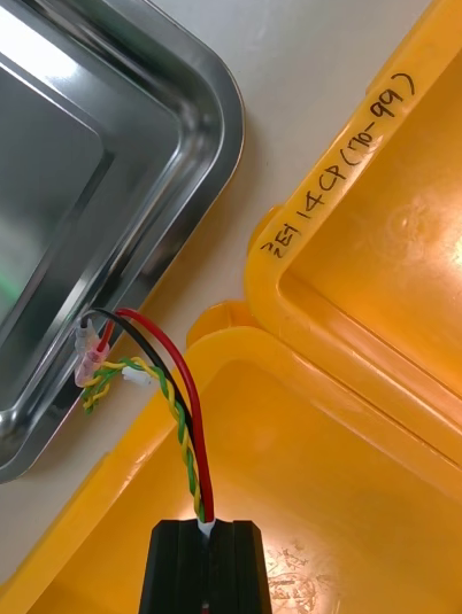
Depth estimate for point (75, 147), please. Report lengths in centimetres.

22.2 centimeters.

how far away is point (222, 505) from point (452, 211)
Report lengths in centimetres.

21.9 centimeters.

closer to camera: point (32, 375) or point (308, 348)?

Point (308, 348).

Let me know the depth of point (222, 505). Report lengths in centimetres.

28.7 centimeters.

